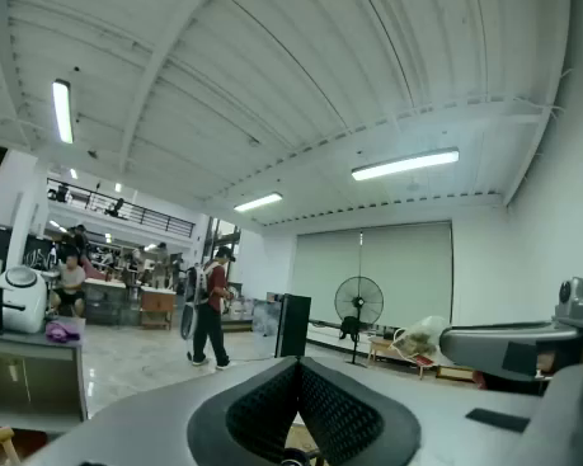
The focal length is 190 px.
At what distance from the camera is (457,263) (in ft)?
8.408

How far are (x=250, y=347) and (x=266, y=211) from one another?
2885mm

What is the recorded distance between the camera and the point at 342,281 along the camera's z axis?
12.528 ft

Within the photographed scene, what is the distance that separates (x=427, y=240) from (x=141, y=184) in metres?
5.469

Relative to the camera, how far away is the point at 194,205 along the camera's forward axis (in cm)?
397.2

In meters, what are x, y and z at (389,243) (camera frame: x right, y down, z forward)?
(1.906, 0.163, 3.495)

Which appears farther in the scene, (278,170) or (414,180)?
(278,170)

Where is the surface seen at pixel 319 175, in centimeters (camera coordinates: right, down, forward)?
(42.0, -87.7, 289.4)

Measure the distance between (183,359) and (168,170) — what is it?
117.20 inches

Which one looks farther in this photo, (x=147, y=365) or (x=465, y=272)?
(x=465, y=272)

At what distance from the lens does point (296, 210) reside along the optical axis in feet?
13.796

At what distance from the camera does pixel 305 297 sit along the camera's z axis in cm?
247.2

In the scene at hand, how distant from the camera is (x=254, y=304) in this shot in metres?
4.173

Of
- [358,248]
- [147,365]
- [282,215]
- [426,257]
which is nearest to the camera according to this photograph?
[147,365]

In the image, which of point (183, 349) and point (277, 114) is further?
point (183, 349)

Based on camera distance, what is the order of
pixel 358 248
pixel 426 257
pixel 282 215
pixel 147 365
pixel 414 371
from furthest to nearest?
pixel 282 215 → pixel 358 248 → pixel 426 257 → pixel 414 371 → pixel 147 365

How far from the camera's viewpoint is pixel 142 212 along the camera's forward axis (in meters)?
4.670

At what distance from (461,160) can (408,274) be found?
208.7 cm

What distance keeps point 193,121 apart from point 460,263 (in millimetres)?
4335

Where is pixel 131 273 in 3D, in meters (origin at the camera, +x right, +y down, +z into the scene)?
(-3.618, 0.800, 3.530)

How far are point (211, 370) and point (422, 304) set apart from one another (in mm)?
3440

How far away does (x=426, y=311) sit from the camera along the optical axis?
2.717m

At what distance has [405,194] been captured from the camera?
9.852ft
